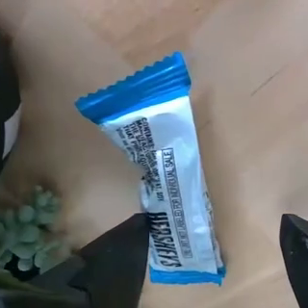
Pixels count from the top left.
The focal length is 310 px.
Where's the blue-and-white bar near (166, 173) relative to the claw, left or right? Left
